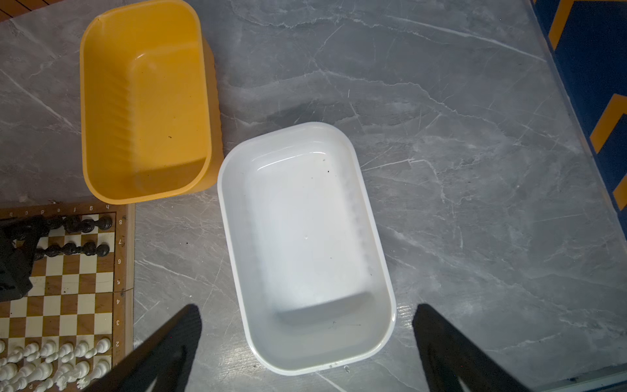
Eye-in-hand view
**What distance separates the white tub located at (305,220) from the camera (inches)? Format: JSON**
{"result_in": 12.1}

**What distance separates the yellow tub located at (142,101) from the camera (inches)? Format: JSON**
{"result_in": 13.6}

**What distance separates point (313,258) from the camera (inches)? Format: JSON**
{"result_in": 11.8}

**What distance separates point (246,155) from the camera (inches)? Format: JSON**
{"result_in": 10.8}

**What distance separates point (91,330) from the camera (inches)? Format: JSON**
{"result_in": 11.8}

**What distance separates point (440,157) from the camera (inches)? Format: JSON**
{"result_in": 12.0}

